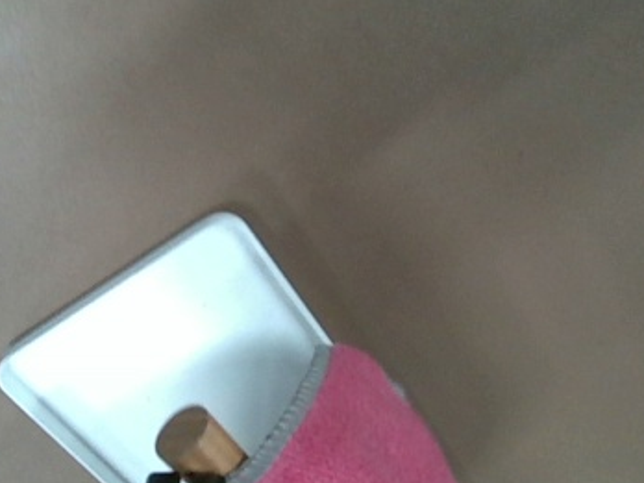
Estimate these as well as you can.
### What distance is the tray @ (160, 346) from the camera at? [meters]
0.253

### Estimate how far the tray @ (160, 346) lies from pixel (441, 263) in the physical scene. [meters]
0.108

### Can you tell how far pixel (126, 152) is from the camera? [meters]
0.228

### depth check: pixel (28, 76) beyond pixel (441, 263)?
No.

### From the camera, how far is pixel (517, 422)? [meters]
0.319

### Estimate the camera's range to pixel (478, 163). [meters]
0.261

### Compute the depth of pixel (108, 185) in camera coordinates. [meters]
0.230

